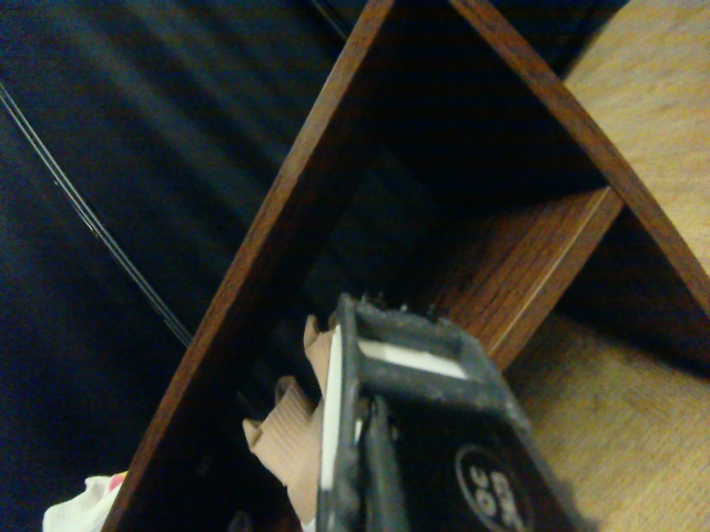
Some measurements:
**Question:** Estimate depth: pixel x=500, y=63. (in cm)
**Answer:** Roughly 13.5 centimetres.

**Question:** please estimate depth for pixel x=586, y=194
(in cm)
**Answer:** Roughly 15.2 centimetres.

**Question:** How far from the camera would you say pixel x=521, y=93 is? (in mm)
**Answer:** Roughly 139 millimetres.

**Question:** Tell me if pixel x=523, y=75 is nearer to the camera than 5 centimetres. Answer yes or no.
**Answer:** No.

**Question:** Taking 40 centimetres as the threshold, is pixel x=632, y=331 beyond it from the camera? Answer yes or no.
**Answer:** No.

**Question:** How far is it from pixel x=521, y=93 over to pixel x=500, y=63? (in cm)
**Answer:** Roughly 1.6 centimetres.

